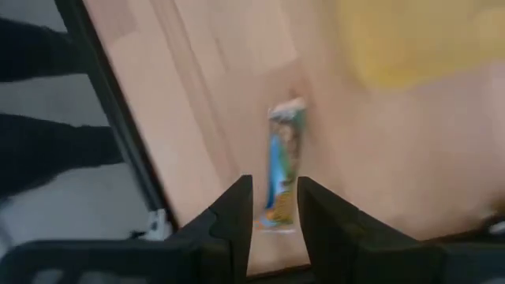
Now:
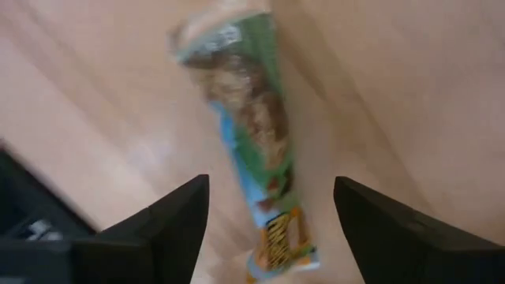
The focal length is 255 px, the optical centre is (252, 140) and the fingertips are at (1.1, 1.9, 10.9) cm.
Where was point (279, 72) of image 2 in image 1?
[301, 131]
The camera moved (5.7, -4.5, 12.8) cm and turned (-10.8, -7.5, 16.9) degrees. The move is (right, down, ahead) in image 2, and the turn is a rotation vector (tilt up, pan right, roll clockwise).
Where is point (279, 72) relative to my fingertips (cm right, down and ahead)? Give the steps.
Same point in image 1: (301, 131)
Lens distortion: small
With the camera's turn undone = (301, 131) rotated by (10.8, 7.5, -16.9) degrees = (326, 61)
Shift in x = 326 - 279 = 47 px
Pixels from centre = 326 - 252 = 74 px
Depth = (focal length * move right - pixels from centre * move ahead) / shift = (255 * 5.7 - 74 * 12.8) / 47 = (1453.5 - 947.2) / 47 = 506.3 / 47 = 10.8 cm
Right of the camera = (x - centre x) * depth / focal length = (279 - 252) * 10.8 / 255 = 1.1 cm
Down from the camera = (y - centre y) * depth / focal length = (72 - 140) * 10.8 / 255 = -2.9 cm
Offset = (right, down, depth) - fingertips = (1.1, -2.9, 10.8) - (1.1, 1.9, 10.9) = (0.0, -4.8, -0.1) cm
Between the fingers? no
